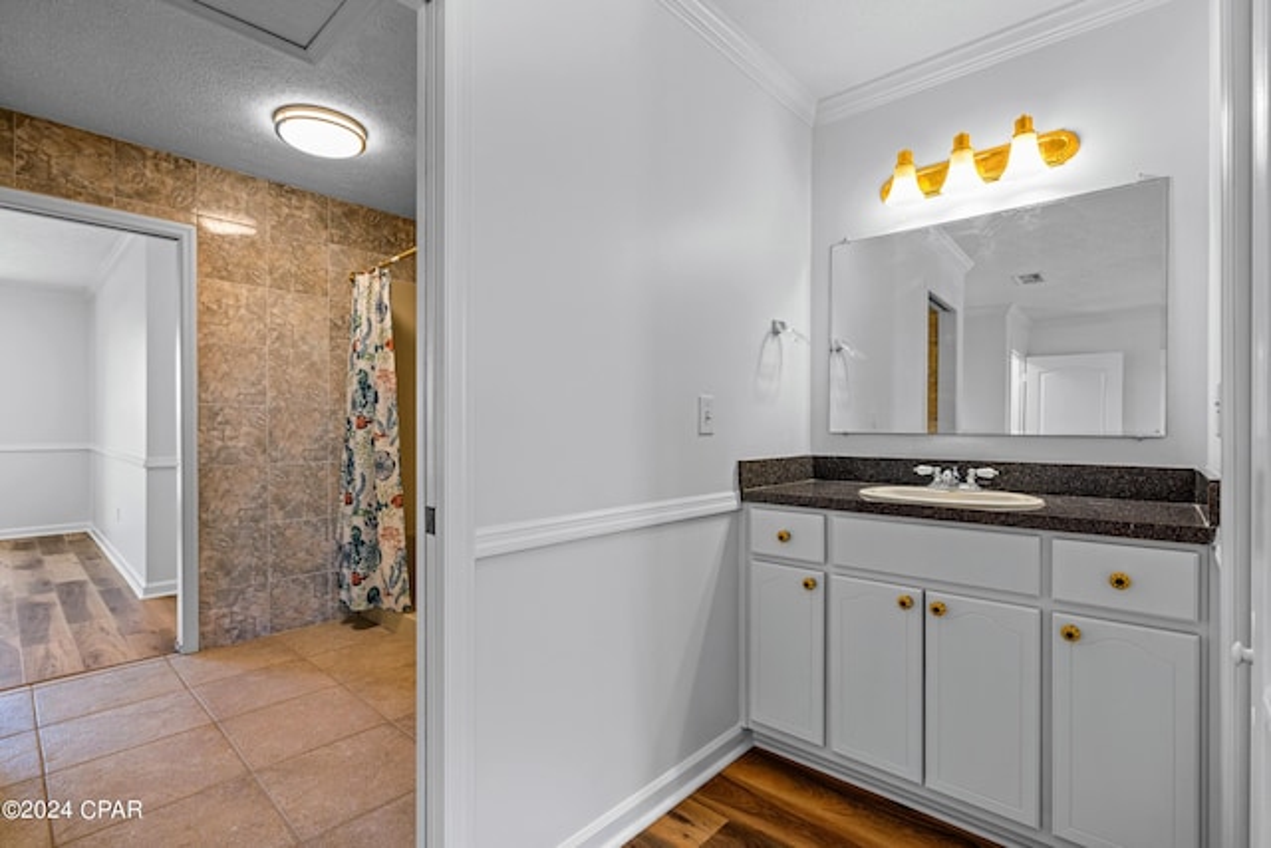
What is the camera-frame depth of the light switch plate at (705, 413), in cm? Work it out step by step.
Edges: (705, 395), (705, 436)
Physical size parallel to the image plane ~ 13.1 cm
Size in pixels = 436 - 395 = 41 px
Focal length ~ 610 px
Distance = focal length * physical size / size in pixels = 610 * 13.1 / 41 = 194.9 cm
